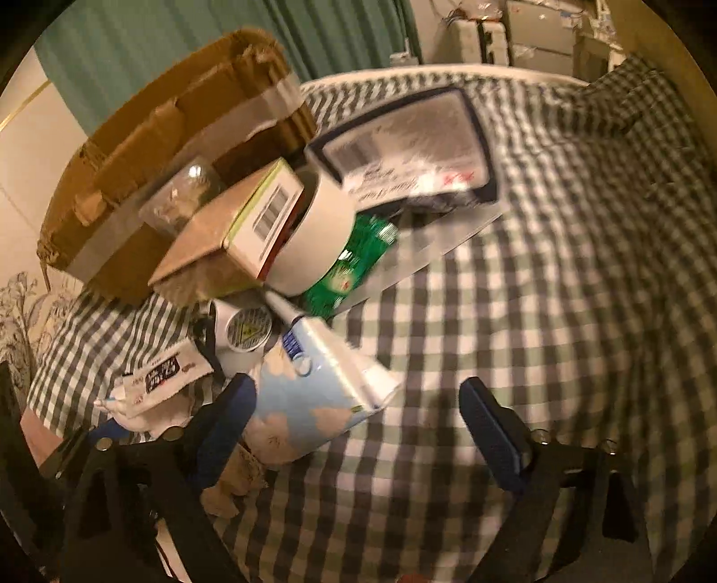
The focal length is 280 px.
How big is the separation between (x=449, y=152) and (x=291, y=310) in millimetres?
140

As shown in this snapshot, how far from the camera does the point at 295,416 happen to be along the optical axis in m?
0.11

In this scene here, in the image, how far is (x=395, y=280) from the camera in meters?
0.17

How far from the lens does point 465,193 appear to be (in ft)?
0.51

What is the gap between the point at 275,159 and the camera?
8.05 inches

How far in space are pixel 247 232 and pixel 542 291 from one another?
0.16 m

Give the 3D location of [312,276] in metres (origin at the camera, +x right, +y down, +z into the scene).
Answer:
(-0.025, -0.013, 0.150)

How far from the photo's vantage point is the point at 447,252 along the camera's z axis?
0.541ft

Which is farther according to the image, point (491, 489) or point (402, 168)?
point (402, 168)

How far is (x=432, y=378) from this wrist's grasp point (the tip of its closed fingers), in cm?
3.7

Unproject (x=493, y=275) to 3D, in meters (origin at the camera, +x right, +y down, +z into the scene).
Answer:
(0.080, -0.015, 0.149)

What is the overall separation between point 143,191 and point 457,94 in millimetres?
220

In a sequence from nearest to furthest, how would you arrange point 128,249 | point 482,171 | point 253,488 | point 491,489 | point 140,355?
point 491,489 < point 253,488 < point 482,171 < point 128,249 < point 140,355

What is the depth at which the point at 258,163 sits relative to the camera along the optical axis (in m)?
0.20

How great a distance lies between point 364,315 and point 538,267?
4.38 inches

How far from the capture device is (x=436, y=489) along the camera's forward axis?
10.3 centimetres

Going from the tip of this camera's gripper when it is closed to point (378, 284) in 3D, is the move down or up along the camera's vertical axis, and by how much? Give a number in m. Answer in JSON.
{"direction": "up", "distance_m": 0.046}

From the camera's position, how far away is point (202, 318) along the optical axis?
0.15 metres

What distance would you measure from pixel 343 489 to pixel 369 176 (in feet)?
0.63

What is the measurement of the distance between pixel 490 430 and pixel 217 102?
0.23 metres

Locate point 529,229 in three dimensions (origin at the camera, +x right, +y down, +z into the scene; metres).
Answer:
(0.115, -0.048, 0.154)

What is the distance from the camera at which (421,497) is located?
103 mm

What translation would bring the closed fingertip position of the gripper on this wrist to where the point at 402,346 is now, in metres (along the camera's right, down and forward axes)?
(0.023, -0.012, 0.018)

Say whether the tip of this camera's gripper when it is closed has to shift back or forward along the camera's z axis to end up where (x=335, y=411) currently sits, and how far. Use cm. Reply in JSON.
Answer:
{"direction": "back", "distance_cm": 2.2}

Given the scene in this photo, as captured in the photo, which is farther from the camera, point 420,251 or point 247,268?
point 420,251

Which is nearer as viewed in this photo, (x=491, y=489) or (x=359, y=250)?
(x=491, y=489)

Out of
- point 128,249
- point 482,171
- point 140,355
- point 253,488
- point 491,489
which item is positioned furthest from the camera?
point 140,355
